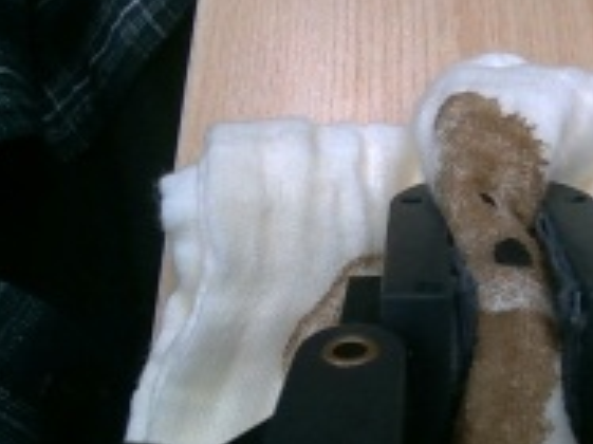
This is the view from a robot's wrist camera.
Prompt: Which is at less depth: pixel column 156, row 36 or pixel column 175, row 233?
Response: pixel column 175, row 233

Prompt: Which is at less depth: pixel column 141, row 182 or pixel column 220, row 201?
Response: pixel column 220, row 201

Prompt: Which is at less depth: pixel column 470, row 7 or pixel column 547, row 385?
Response: pixel column 547, row 385

Prompt: Guess how far pixel column 141, row 217 is from the lens. A rough figure will do.
Response: around 222 mm

Prompt: How far is pixel column 547, row 385 away from pixel column 141, row 182? A rough figure will do.
Response: around 177 mm

Prompt: In three-dimensional space, how far apart are pixel column 220, row 201 and pixel column 156, row 36? A rough figure will do.
Response: around 149 mm

